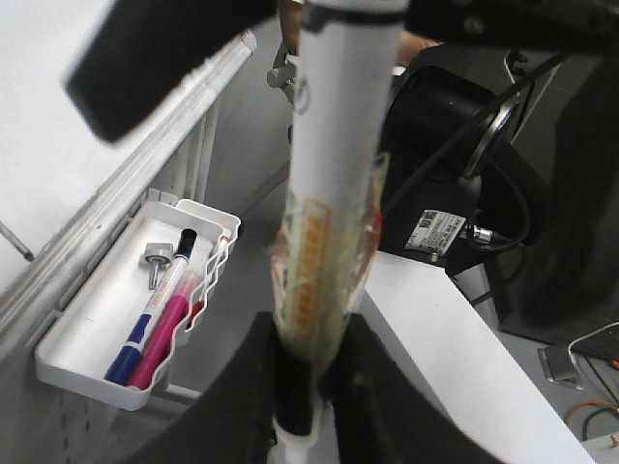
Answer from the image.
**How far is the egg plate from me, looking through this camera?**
not in the image

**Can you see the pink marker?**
yes

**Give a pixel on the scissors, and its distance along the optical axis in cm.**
no scissors in view

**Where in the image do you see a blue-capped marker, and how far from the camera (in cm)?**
(146,320), 39.3 centimeters

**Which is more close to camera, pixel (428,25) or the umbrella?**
umbrella not visible

